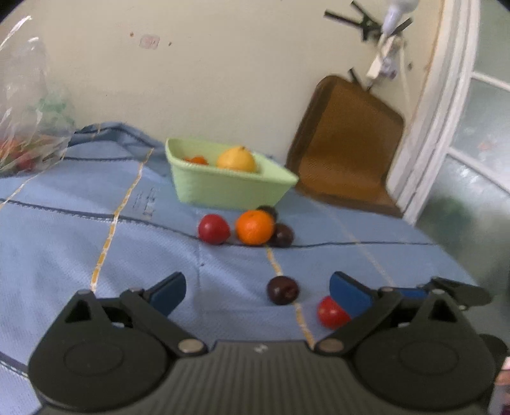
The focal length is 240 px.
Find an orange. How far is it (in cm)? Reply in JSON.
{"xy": [254, 225], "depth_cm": 23.0}
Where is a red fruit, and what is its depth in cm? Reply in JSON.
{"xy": [213, 228], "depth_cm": 21.3}
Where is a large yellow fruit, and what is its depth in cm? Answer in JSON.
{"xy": [238, 159], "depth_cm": 35.4}
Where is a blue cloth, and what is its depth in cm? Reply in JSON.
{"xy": [381, 245], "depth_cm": 34.8}
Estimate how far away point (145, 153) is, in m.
0.37
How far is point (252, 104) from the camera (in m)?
0.43
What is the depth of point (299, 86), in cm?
44.0
